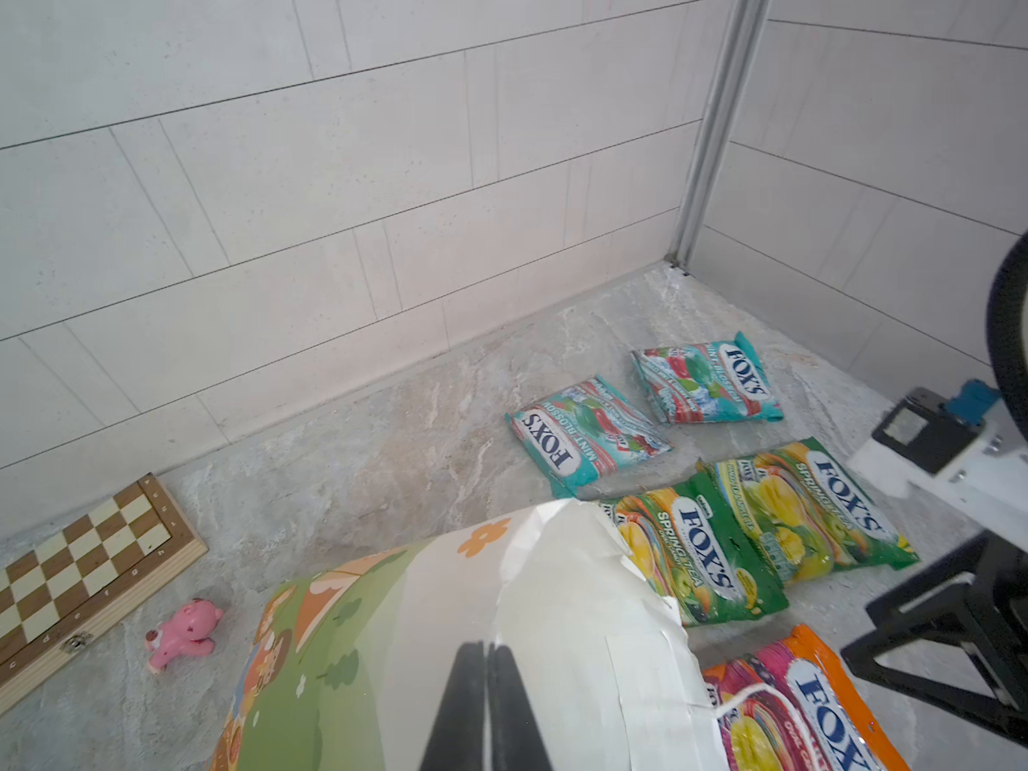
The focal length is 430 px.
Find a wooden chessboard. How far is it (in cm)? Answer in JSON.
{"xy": [6, 634], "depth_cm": 39.2}
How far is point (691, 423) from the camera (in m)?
0.531
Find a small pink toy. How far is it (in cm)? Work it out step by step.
Position in the image: (180, 637)
Opposite edges: (171, 617), (196, 656)
Span in the image = √((196 − 171)² + (656 − 617)²) = 46 px
Actual span ≈ 4.0 cm
Distance = focal length × actual span / span in the image = 430 × 4.0 / 46 = 37.4 cm
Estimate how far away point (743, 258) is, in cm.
70.7
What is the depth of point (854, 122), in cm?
52.9
